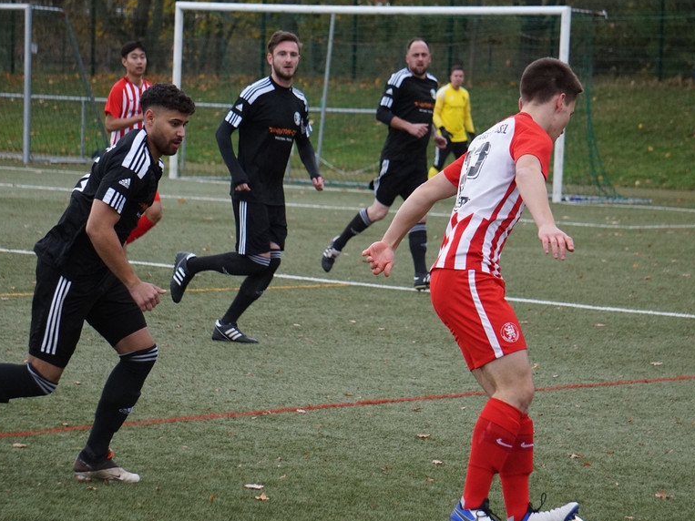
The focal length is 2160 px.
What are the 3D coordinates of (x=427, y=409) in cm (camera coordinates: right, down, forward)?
(43, 80, 1158)

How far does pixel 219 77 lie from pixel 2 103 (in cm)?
530

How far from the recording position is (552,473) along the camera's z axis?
9.57 metres

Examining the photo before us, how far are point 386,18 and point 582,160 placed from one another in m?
11.9

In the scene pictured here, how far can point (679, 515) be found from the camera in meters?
8.58

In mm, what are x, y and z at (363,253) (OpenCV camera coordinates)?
(67, -28, 8820)

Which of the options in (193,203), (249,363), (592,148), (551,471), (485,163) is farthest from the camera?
(592,148)

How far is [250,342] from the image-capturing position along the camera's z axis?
14.7 m

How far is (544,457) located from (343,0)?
4948 cm

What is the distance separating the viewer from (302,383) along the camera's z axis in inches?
492

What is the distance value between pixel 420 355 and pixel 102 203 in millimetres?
6067

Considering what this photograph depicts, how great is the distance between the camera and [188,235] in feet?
83.9

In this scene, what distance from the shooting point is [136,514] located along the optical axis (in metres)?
8.31

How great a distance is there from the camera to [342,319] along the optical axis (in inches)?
646

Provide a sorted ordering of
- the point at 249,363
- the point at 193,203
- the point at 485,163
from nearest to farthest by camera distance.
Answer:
the point at 485,163 → the point at 249,363 → the point at 193,203

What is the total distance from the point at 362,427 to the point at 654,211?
24165 millimetres

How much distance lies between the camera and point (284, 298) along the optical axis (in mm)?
18132

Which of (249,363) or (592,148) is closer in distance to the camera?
(249,363)

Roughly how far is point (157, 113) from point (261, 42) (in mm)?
42300

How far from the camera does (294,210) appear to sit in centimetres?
3212

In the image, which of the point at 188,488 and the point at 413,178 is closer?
the point at 188,488

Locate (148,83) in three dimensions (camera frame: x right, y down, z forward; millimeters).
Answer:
(-1758, -1561, 19012)

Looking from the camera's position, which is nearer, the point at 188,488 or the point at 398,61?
the point at 188,488
